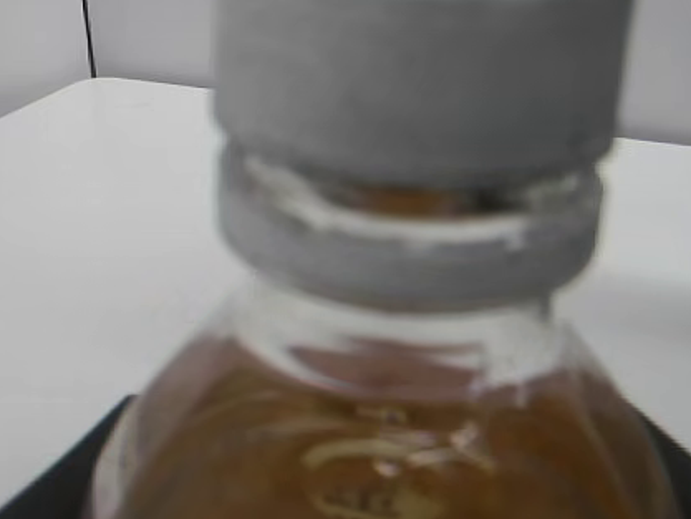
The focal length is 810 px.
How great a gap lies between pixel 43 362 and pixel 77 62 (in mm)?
442

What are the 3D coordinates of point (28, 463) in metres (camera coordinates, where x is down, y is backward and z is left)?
(0.073, -0.299, 0.113)

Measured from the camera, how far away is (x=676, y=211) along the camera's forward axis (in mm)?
499

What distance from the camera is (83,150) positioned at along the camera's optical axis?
1.865 ft

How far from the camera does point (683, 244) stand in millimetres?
461

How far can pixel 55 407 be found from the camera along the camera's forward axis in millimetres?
326

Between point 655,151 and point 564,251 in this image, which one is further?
point 655,151

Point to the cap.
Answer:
(418,45)

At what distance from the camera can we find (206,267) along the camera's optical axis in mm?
426

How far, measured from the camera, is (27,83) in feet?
2.215

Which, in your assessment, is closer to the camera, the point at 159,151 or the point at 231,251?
the point at 231,251

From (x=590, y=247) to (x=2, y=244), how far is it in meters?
0.322

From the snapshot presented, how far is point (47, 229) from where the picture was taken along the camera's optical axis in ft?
1.515

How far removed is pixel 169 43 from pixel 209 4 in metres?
0.055

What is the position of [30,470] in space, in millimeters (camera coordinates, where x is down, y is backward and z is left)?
(74, -296, 111)

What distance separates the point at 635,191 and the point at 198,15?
387mm

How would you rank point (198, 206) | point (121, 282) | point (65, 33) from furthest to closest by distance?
point (65, 33) > point (198, 206) > point (121, 282)

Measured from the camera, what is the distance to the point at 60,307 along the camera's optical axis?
0.390 m
